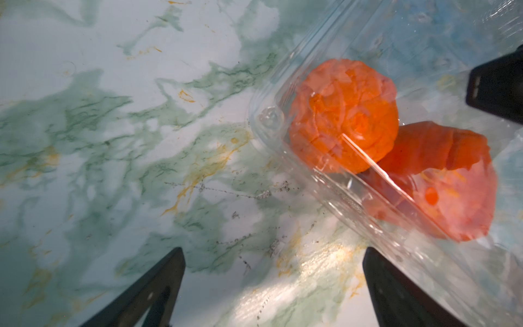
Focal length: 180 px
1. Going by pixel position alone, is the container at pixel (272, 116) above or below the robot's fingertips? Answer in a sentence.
In the photo, the container at pixel (272, 116) is above the robot's fingertips.
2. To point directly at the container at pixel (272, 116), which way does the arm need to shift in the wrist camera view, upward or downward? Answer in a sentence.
It has to go up to point at the container at pixel (272, 116).
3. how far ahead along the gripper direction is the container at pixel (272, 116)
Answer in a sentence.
That'd be 8.2 centimeters.
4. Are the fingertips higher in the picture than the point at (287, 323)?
Yes.
